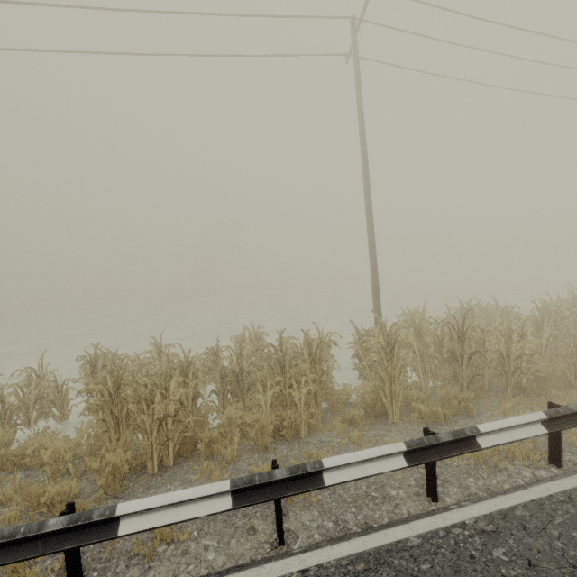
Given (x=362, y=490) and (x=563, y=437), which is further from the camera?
(x=563, y=437)

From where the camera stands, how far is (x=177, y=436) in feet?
15.8

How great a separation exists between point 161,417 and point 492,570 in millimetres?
4455

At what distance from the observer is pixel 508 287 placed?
34938mm

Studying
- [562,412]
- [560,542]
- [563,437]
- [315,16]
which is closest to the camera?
[560,542]

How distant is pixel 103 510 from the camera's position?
2.67 metres

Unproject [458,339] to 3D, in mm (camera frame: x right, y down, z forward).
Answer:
(3790, 1136, 6434)

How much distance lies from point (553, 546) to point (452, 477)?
131 centimetres

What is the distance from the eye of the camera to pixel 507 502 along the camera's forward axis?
3428 mm

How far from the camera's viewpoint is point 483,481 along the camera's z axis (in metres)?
3.95

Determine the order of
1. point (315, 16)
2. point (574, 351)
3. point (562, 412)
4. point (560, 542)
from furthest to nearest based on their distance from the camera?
point (315, 16) → point (574, 351) → point (562, 412) → point (560, 542)

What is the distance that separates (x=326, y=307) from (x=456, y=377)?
905 inches

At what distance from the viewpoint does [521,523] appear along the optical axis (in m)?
3.13

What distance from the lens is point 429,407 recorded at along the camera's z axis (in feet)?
18.5

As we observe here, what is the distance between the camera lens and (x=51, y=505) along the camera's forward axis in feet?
13.4

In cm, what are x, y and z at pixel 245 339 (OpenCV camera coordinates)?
(-144, 171, 967)

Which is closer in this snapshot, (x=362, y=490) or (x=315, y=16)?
(x=362, y=490)

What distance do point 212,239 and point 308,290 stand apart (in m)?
24.0

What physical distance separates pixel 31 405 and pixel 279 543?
7.40 meters

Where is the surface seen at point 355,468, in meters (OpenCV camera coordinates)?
(0.75, 2.02, 3.24)

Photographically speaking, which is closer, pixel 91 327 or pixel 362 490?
pixel 362 490
